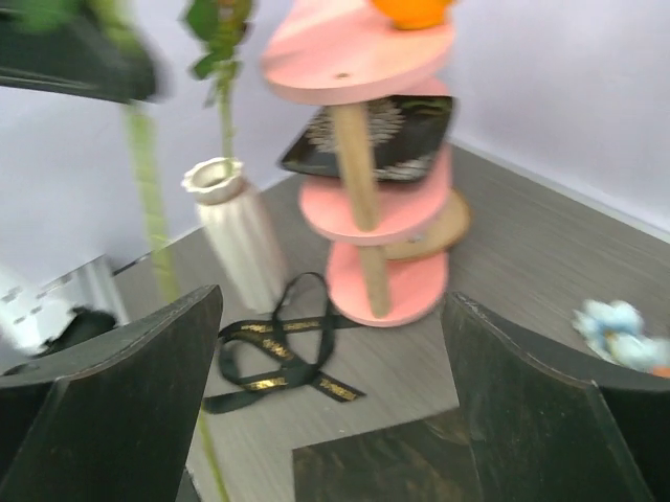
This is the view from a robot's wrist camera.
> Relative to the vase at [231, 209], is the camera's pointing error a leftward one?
no
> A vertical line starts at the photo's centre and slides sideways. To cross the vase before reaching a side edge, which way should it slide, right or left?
left
